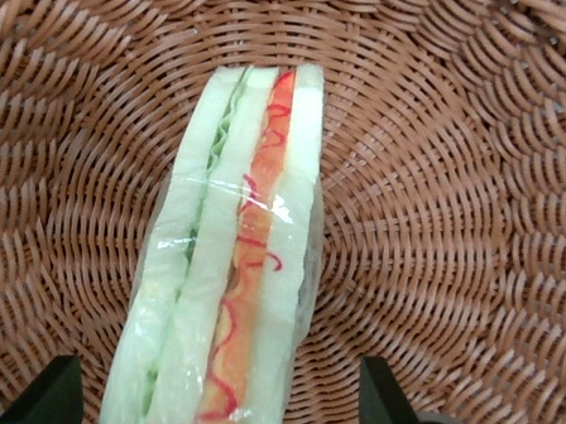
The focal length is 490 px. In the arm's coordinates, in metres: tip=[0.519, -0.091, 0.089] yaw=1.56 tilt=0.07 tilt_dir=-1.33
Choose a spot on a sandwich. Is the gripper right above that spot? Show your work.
Sandwich: at (226, 304)
Going straight down, the gripper lands at: (224, 366)
Gap right in the image ~ 0.004 m
Gap up in the image ~ 0.029 m
Image right, in the arm's axes = (cos(yaw), sin(yaw)) = (cos(1.56), sin(1.56)) = (0.011, 1.000)
Image up, in the arm's axes = (-sin(yaw), cos(yaw)) = (-1.000, 0.011)
Move = gap right * image right + gap up * image up = 0.004 * (0.011, 1.000) + 0.029 * (-1.000, 0.011) = (-0.029, 0.004) m
Target = tip + move = (0.519, -0.091) + (-0.029, 0.004) = (0.490, -0.087) m
Distance to move = sqrt((-0.029)**2 + 0.004**2) = 0.029 m
Lined up (within 0.02 m)? 0.029 >= 0.02, so no
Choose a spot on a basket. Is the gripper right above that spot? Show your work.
Basket: at (460, 90)
Going straight down, the gripper lands at: (224, 366)
Gap right in the image ~ 0.096 m
Gap up in the image ~ 0.093 m
Image right, in the arm's axes = (cos(yaw), sin(yaw)) = (cos(1.56), sin(1.56)) = (0.011, 1.000)
Image up, in the arm's axes = (-sin(yaw), cos(yaw)) = (-1.000, 0.011)
Move = gap right * image right + gap up * image up = 0.096 * (0.011, 1.000) + 0.093 * (-1.000, 0.011) = (-0.092, 0.097) m
Target = tip + move = (0.519, -0.091) + (-0.092, 0.097) = (0.427, 0.006) m
Distance to move = sqrt((-0.092)**2 + 0.097**2) = 0.134 m
Lined up (within 0.02 m)? 0.134 >= 0.02, so no
